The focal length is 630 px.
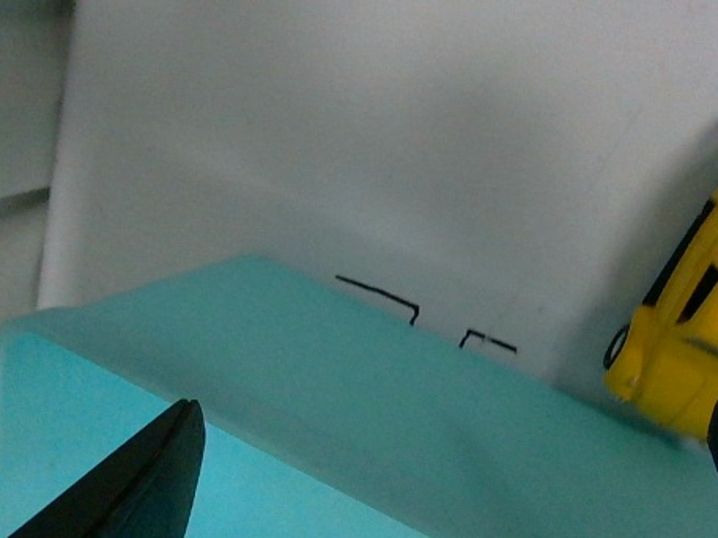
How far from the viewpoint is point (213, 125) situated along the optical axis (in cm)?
23.6

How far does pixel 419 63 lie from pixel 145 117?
11.0 centimetres

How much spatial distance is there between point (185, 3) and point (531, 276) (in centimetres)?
15.5

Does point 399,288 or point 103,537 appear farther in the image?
point 399,288

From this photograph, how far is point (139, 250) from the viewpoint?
0.264m

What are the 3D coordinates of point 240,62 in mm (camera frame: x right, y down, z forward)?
(-42, -73, 225)

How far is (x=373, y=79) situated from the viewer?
20.9 cm

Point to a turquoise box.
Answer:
(361, 422)

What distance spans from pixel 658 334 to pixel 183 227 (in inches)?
6.94

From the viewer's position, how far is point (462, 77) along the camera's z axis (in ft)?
0.652

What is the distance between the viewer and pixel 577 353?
0.683 feet

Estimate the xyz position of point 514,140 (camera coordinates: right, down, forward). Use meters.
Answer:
(0.050, -0.041, 0.198)

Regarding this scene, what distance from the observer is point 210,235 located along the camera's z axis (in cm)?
24.7

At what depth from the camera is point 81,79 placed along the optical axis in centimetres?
25.1

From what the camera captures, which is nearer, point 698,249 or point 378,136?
point 698,249

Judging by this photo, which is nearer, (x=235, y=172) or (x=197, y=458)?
(x=197, y=458)

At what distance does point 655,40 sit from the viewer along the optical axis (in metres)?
0.176

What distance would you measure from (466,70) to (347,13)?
4.4cm
